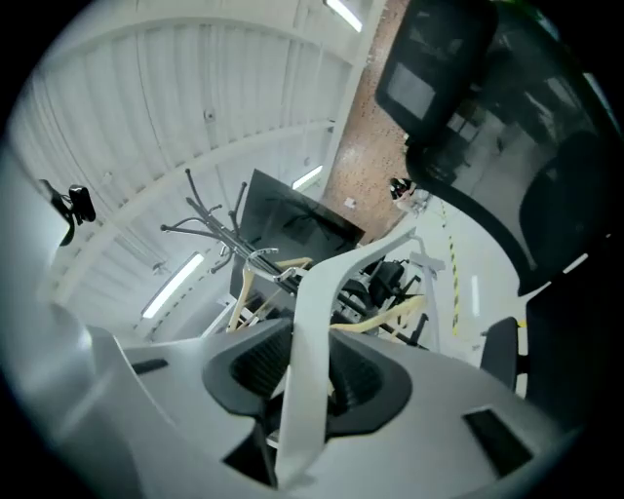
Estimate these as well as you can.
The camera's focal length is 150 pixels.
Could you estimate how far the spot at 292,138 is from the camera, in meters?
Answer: It's 2.409 meters away.
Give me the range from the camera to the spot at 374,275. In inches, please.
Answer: It's 50.4 inches away.
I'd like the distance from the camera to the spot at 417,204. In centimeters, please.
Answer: 260.8 centimeters, roughly.
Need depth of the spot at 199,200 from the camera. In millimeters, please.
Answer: Somewhere near 506 millimeters.
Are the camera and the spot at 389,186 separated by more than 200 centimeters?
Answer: Yep.
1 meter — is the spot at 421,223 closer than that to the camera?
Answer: Nope.
